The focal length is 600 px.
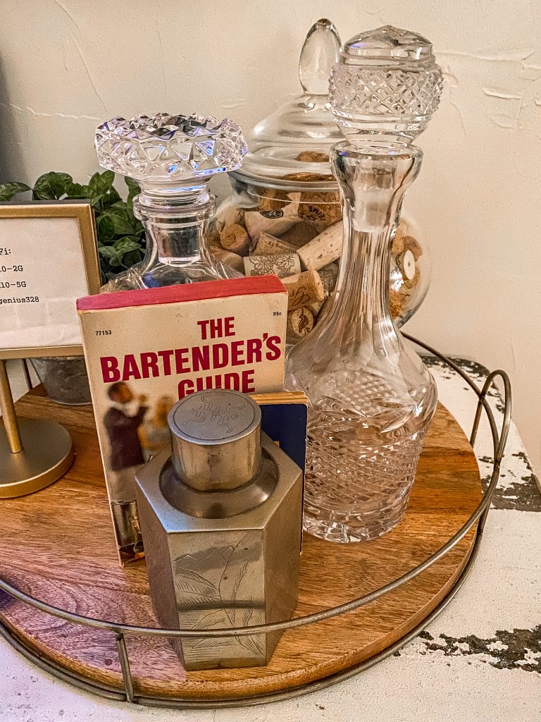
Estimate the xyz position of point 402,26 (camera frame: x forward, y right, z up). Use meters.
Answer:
(0.58, 0.13, 0.32)

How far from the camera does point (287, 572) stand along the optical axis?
1.22 feet

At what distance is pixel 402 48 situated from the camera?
36cm

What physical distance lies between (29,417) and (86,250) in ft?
0.77

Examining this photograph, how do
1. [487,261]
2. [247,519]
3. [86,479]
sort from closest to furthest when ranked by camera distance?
[247,519] → [86,479] → [487,261]

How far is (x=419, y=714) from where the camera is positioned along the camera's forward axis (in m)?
0.36

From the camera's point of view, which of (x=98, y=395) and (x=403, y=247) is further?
(x=403, y=247)

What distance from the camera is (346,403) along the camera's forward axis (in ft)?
1.47

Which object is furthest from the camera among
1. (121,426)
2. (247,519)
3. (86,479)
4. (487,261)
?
(487,261)

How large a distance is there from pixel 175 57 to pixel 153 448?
41 cm

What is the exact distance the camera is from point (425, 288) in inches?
23.9

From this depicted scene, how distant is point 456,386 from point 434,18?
0.38 m

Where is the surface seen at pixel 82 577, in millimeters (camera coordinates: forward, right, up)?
(429, -133, -154)

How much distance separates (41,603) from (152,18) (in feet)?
1.72

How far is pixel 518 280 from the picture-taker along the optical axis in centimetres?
70

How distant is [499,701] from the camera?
1.23 ft

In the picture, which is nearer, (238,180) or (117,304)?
(117,304)

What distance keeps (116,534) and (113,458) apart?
0.21 feet

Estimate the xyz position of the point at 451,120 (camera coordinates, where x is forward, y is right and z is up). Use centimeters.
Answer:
(61, 18, 24)

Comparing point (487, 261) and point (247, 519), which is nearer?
point (247, 519)

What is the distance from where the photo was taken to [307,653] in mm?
380

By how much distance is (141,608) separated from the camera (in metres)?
0.41

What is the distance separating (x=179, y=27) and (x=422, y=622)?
0.57m
